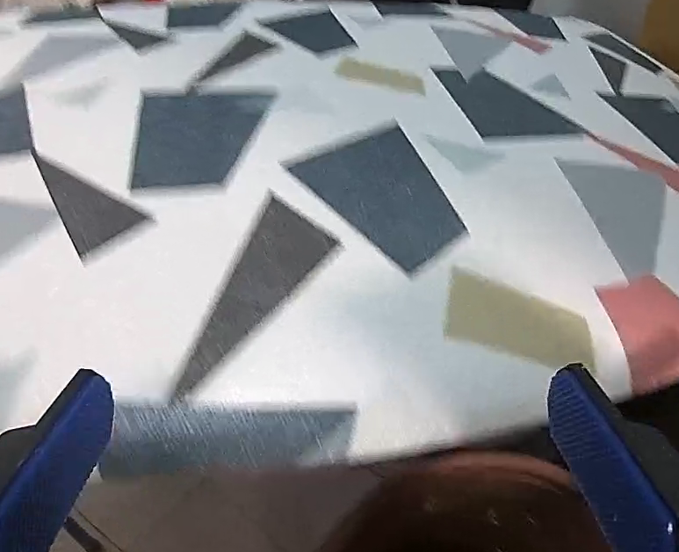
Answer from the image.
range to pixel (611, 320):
0.281 meters
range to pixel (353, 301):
0.279 meters
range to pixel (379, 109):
0.427 meters
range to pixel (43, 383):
0.222 meters
